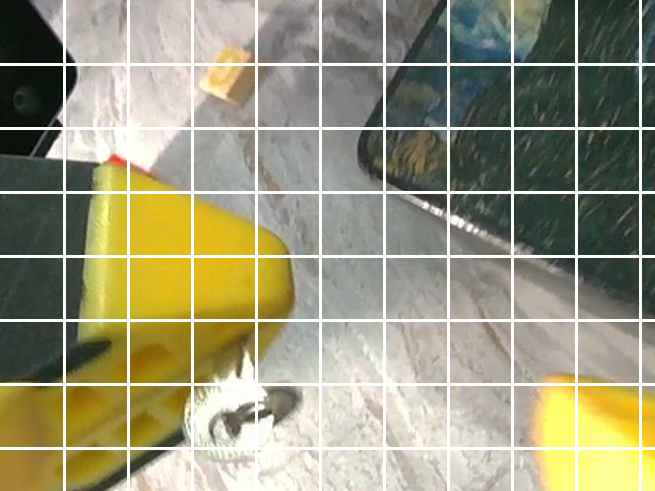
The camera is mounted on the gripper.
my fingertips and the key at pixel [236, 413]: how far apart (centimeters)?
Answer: 2.7 cm.
